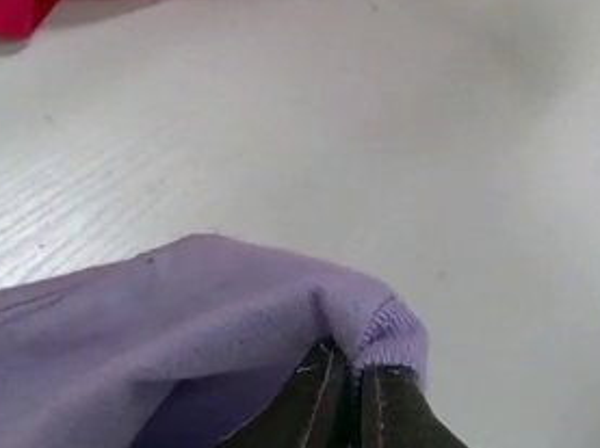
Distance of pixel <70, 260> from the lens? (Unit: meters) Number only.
0.354
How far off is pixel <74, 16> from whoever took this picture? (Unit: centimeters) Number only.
40.8
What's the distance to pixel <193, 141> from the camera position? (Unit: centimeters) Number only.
40.0
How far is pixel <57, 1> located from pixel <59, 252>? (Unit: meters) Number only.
0.126
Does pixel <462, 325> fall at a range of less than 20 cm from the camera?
no
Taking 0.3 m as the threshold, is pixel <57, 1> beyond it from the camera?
yes
